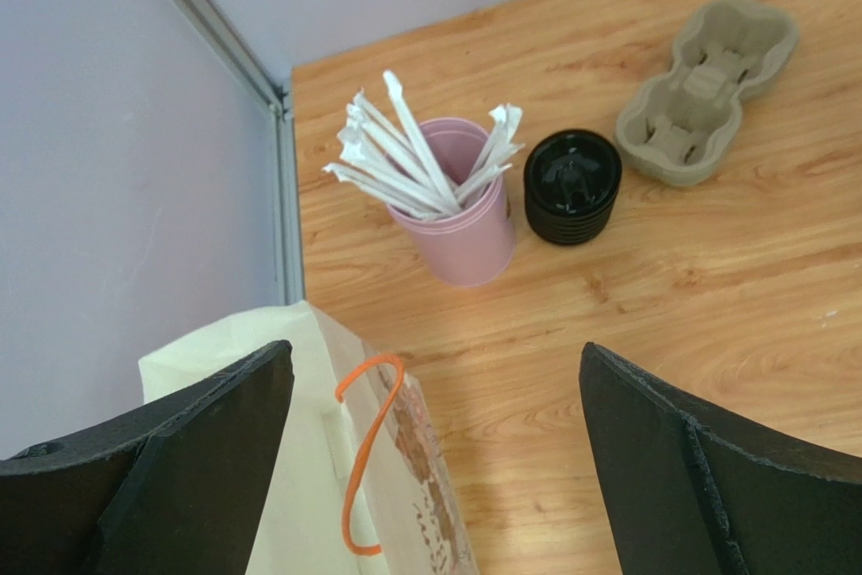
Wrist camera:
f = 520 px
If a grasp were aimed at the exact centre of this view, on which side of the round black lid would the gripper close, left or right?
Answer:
left
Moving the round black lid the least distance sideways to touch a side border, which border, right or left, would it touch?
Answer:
right
